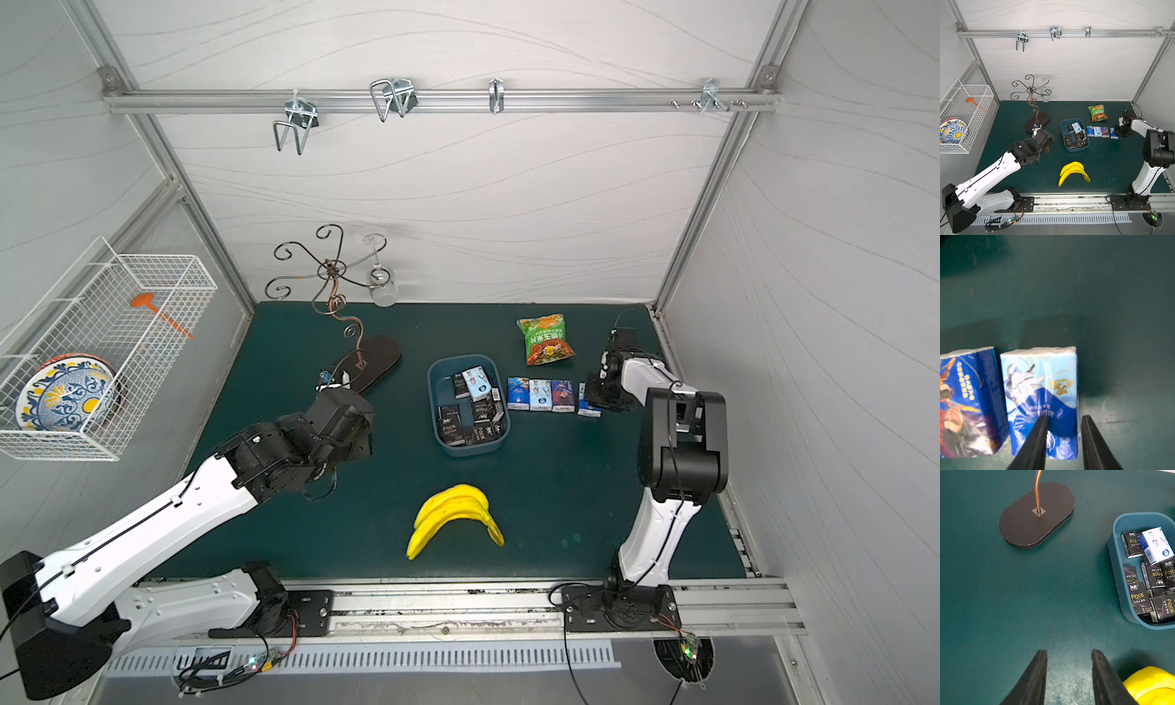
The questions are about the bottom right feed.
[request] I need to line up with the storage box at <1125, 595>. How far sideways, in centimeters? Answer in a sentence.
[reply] Measured left/right from the fingertips, the storage box at <1125, 595> sits 11.1 cm to the right.
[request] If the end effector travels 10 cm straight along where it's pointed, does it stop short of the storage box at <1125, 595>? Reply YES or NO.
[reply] YES
